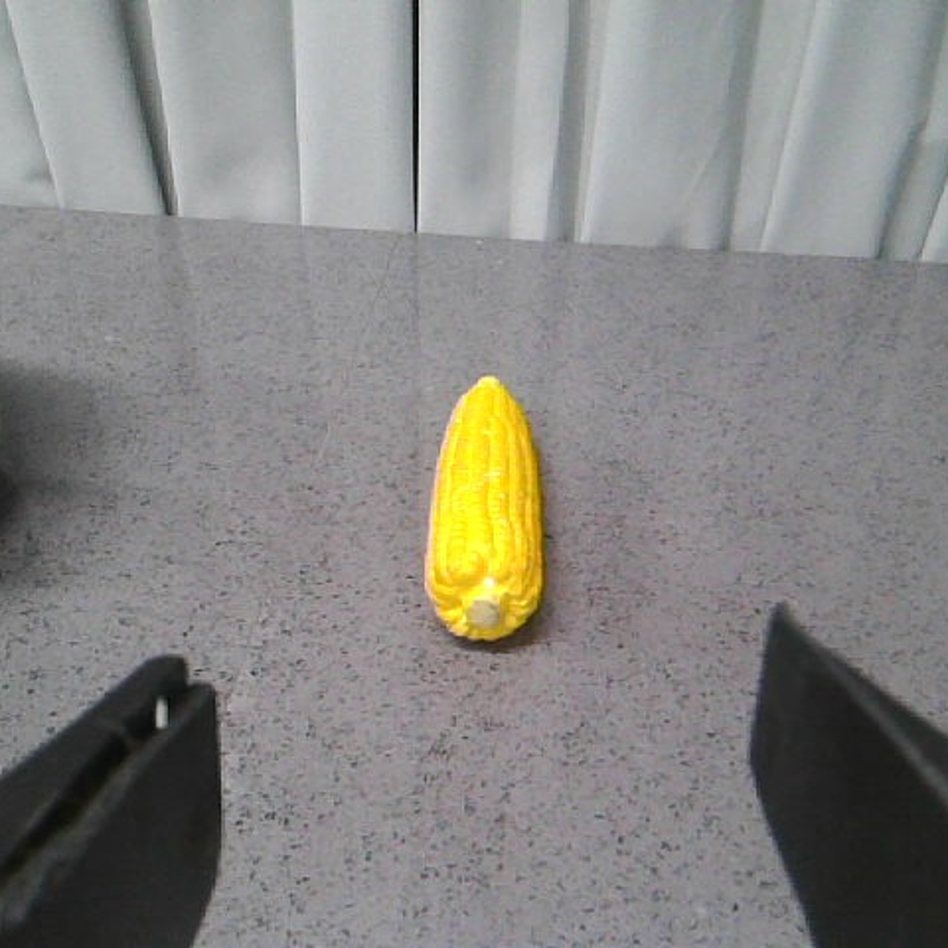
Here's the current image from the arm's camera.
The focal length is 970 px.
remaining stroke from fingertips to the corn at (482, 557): 24.7 centimeters.
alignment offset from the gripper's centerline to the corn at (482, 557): Right: 0.3 centimeters / down: 10.4 centimeters.
